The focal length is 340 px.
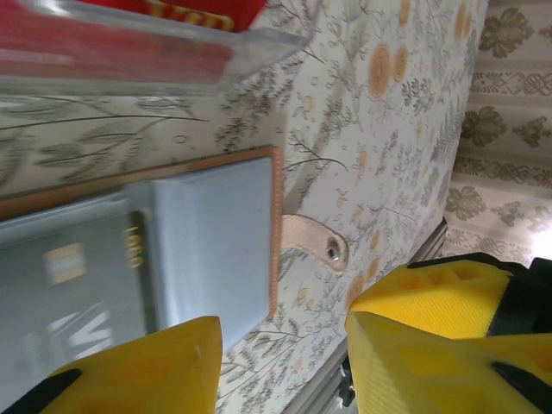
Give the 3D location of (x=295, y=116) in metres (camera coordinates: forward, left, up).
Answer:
(0.185, -0.009, 0.050)

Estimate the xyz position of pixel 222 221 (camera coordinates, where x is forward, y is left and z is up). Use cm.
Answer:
(14.6, 2.4, -0.6)

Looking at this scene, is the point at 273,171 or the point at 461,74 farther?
the point at 461,74

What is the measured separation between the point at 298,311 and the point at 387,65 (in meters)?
0.201

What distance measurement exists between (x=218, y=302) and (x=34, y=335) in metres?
0.074

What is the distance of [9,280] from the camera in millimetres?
88

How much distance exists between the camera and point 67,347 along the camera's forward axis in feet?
0.343

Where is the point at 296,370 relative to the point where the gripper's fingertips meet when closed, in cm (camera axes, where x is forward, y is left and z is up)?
(17.9, -1.2, -9.8)

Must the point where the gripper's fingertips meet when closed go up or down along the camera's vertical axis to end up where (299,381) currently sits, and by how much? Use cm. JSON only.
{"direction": "down", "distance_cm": 11.3}

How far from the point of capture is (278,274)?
0.213 meters

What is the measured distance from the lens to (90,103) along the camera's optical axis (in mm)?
103

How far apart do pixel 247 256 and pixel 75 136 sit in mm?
93

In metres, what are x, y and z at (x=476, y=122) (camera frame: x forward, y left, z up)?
(0.570, -0.338, 0.146)

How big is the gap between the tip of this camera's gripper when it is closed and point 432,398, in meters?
0.045

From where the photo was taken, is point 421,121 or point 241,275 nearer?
point 241,275

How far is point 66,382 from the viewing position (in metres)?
0.060

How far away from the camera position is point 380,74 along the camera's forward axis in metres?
0.256

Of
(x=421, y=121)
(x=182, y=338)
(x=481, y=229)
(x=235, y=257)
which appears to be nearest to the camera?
(x=182, y=338)

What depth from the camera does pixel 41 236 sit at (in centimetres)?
9.2

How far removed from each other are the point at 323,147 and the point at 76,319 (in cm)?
16.2

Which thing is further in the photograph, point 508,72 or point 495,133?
point 495,133

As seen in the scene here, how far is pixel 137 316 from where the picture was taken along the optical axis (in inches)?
4.83

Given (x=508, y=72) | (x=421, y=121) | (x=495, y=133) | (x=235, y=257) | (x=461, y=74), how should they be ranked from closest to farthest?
1. (x=235, y=257)
2. (x=421, y=121)
3. (x=461, y=74)
4. (x=508, y=72)
5. (x=495, y=133)

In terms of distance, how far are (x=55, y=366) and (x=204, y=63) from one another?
4.22 inches

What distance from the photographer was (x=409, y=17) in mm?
271

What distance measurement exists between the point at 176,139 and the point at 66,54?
0.166ft

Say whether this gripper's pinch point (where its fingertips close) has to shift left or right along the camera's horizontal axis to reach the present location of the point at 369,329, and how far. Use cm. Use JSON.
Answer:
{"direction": "right", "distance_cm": 1.9}
